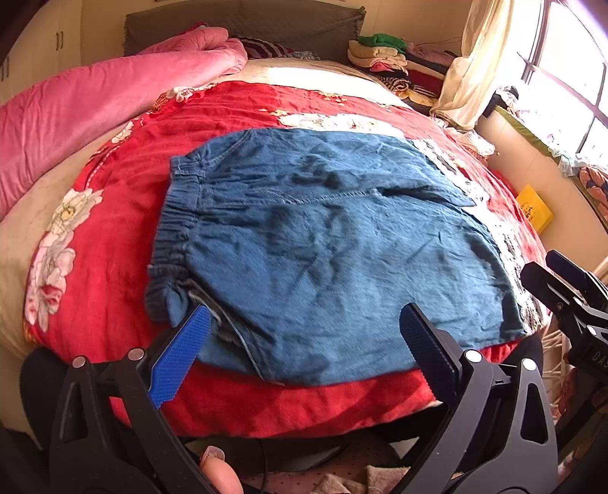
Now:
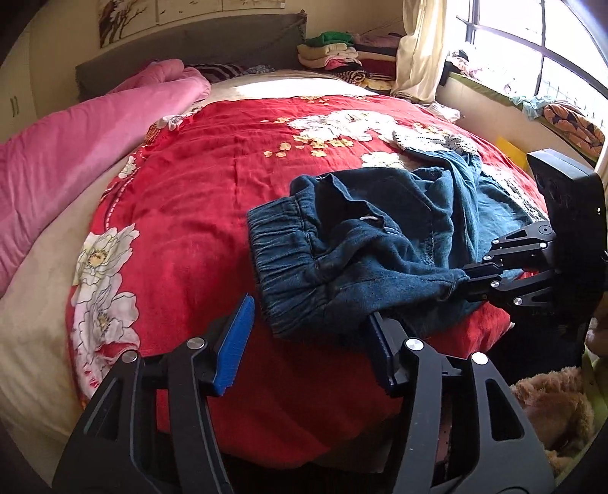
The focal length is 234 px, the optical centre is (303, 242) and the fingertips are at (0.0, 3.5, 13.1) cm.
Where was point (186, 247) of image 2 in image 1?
[123, 223]
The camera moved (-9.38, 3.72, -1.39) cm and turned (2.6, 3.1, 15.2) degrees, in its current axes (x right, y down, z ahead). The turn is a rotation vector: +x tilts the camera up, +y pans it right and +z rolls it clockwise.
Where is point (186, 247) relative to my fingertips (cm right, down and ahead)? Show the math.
In image 1: (123, 223)
Lens distortion: too large to triangulate
Depth by eye ≈ 20.1 cm
Right of the camera ≈ -11.0 cm
Down from the camera ≈ 0.4 cm
From the fingertips = (right, down, depth) - fingertips = (-11.0, 0.4, 20.1) - (0.0, 3.5, 13.1) = (-11.0, -3.1, 7.0) cm
If I closed now, would that point be between the fingertips? no
